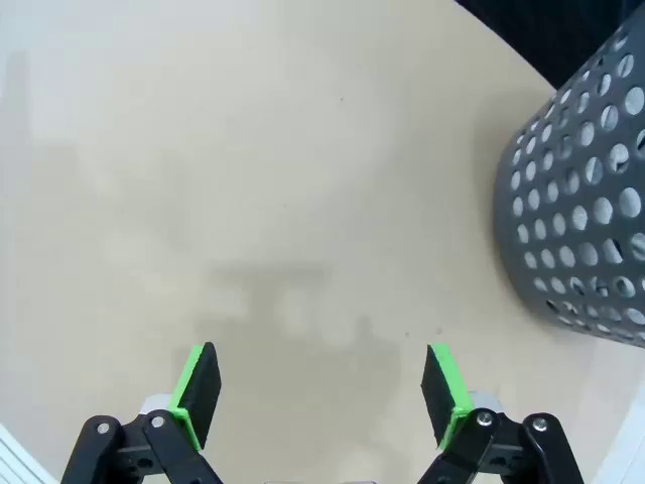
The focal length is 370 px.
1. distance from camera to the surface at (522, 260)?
Approximately 0.24 meters.
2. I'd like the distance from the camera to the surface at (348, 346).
Looks like 0.25 meters.
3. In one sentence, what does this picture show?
It shows my open gripper over a mostly bare, pale surface with a grey perforated basket off to the right.
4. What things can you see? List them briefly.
Grey perforated basket, two gripper fingers, pale surface
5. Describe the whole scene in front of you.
My two black and green gripper fingers are open at the bottom of the view, above a plain beige surface with soft shadows on it. A dark grey basket with round holes is at the right edge, partly out of view. Something very dark shows in the top right corner beyond the surface.
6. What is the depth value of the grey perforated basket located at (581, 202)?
It's 0.17 meters away.
